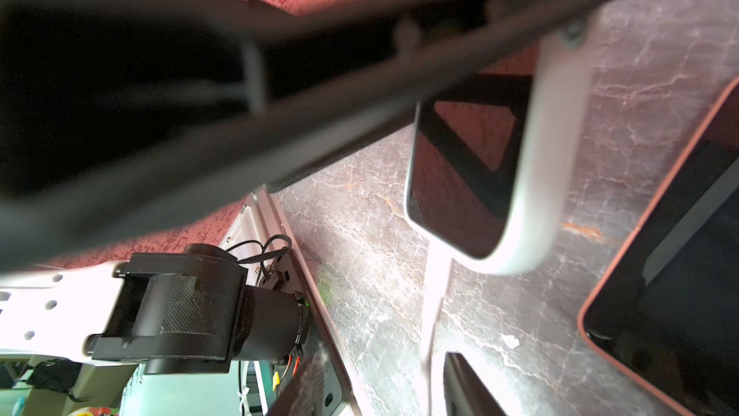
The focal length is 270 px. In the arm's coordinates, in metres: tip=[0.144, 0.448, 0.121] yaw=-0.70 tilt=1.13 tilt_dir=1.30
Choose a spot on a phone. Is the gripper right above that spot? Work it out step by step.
Phone: pixel (678, 312)
Where the gripper would land: (497, 375)
Gap right in the image ~ 0.087 m
Gap up in the image ~ 0.024 m
Image right, in the arm's axes = (cos(yaw), sin(yaw)) = (cos(-0.70), sin(-0.70)) = (0.765, -0.644)
Image up, in the arm's axes = (-sin(yaw), cos(yaw)) = (0.644, 0.765)
Move = gap right * image right + gap up * image up = 0.087 * (0.765, -0.644) + 0.024 * (0.644, 0.765) = (0.082, -0.038) m
Goal = tip + move = (0.144, 0.448) + (0.082, -0.038) = (0.226, 0.410) m
Length of the move = sqrt(0.082**2 + (-0.038)**2) = 0.090 m
Lined up (within 0.02 m)? 0.090 >= 0.02, so no
